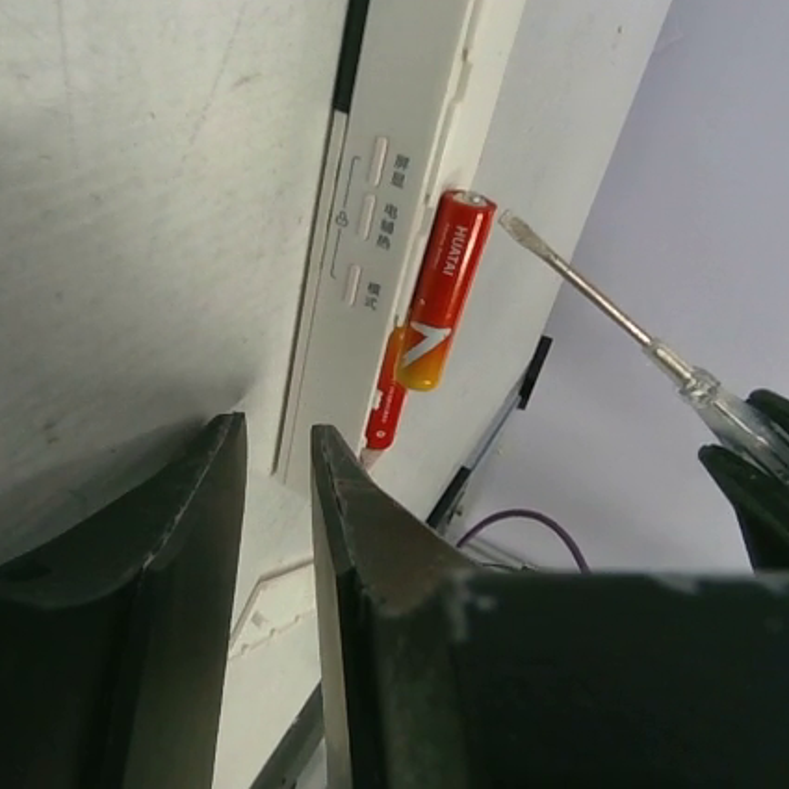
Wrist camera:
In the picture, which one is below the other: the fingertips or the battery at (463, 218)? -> The fingertips appear below the battery at (463, 218) in the picture.
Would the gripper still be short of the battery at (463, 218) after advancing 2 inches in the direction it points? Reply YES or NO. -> NO
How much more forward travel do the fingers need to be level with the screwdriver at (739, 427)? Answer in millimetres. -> The screwdriver at (739, 427) is 18 millimetres ahead.
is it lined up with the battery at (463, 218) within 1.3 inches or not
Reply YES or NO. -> NO
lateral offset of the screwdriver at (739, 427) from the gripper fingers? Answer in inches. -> From here, 4.4 inches right.
